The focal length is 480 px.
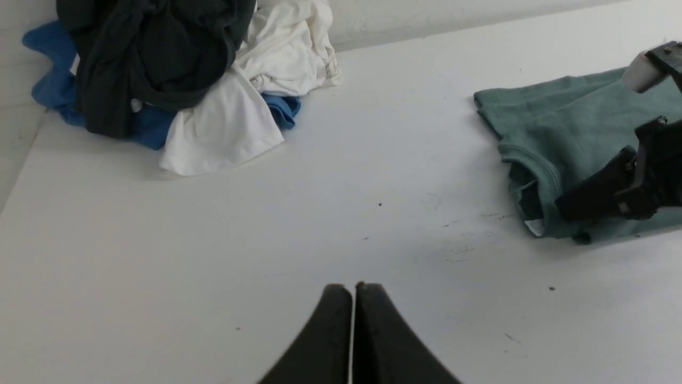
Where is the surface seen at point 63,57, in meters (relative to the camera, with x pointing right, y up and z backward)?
(-0.352, 0.177, -0.608)

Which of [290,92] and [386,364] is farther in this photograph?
[290,92]

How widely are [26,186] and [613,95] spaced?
67.3cm

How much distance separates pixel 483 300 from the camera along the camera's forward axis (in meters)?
0.407

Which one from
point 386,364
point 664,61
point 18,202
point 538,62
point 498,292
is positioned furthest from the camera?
point 538,62

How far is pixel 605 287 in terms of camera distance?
0.405 metres

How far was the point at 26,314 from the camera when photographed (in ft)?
1.448

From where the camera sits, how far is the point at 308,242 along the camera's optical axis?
469 millimetres

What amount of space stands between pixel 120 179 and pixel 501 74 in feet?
1.627

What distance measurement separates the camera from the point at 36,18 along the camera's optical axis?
65.2 cm

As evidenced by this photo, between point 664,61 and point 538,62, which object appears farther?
point 538,62

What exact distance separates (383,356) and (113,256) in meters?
0.465

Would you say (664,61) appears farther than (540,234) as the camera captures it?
No

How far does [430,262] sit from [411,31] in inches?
17.24

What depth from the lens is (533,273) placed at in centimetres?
42.0

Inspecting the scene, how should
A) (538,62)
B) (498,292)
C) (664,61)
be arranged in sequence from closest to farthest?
(664,61) → (498,292) → (538,62)

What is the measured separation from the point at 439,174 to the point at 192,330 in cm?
29.1

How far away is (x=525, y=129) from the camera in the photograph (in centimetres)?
51.2

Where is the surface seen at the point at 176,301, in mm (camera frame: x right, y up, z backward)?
(-151, -93, -437)

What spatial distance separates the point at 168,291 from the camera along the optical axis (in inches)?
17.51

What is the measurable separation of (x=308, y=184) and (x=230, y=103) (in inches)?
5.39

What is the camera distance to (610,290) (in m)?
0.402

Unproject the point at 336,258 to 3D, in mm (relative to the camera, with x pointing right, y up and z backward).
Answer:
(-6, -57, -452)
